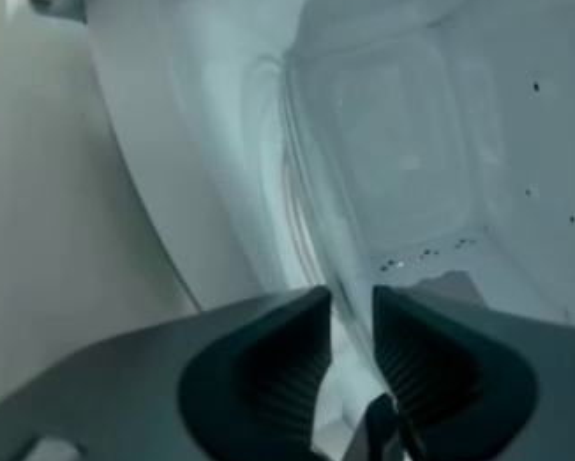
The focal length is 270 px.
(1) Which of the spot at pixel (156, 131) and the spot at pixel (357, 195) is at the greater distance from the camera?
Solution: The spot at pixel (357, 195)
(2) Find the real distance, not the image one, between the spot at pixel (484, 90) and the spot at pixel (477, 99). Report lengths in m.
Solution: 0.018 m
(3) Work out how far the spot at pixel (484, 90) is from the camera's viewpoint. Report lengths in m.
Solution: 0.183 m
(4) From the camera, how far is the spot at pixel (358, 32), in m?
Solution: 0.209 m
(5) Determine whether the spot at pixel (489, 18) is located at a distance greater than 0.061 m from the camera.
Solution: Yes
